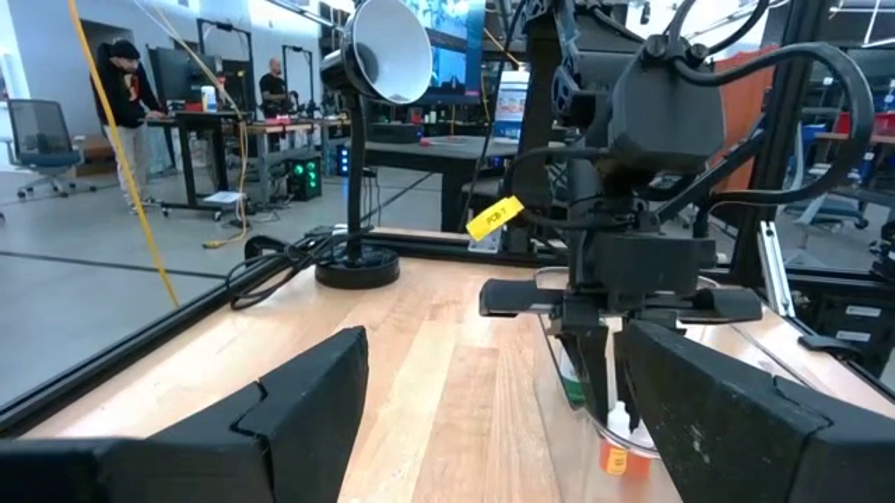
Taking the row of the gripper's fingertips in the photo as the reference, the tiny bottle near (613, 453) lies below it.
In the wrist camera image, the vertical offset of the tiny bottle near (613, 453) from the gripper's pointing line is 19.0 cm down.
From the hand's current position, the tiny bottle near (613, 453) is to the right.
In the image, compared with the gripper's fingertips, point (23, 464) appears lower.
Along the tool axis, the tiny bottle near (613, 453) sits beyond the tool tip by 16.1 cm.
